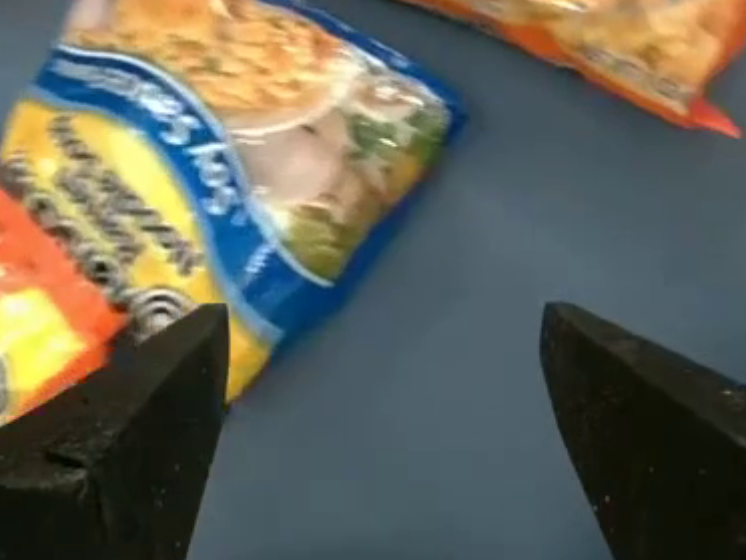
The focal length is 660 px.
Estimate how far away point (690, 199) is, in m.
0.158
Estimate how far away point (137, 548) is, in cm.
6.8
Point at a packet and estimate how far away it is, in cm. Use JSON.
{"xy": [229, 133], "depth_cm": 16.9}
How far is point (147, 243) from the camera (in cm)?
17.5
